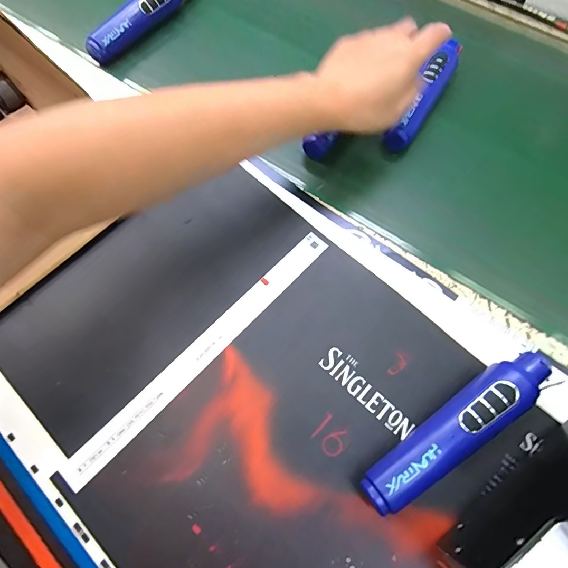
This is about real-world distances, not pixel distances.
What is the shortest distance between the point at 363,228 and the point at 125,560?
34.0cm

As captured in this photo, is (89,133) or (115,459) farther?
(115,459)

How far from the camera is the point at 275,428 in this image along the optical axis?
0.296 m

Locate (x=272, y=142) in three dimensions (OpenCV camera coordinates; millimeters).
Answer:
(-10, -117, 301)

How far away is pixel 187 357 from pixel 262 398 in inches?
2.93

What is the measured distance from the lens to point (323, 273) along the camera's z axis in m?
0.351

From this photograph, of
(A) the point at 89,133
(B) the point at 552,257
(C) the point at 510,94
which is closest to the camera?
(A) the point at 89,133

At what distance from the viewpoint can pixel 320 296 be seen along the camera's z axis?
343 mm

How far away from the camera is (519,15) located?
1.661 feet

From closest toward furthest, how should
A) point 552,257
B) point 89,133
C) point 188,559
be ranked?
point 89,133
point 188,559
point 552,257

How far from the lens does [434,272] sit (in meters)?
0.358

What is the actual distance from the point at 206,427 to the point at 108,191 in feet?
0.633

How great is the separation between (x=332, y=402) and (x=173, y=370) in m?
0.138

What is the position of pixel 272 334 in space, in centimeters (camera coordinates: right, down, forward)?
(-1.0, 4.5, 32.8)

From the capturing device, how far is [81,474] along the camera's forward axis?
0.924 ft

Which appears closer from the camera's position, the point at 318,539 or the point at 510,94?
the point at 318,539

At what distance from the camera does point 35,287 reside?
1.110ft

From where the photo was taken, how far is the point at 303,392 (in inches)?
12.19

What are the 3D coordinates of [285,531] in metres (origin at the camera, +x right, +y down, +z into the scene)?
(0.001, 0.183, 0.269)

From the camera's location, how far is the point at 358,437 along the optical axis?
0.972 ft

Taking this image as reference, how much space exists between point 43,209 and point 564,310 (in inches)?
18.64

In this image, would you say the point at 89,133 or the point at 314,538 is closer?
the point at 89,133

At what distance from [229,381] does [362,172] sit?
10.99 inches
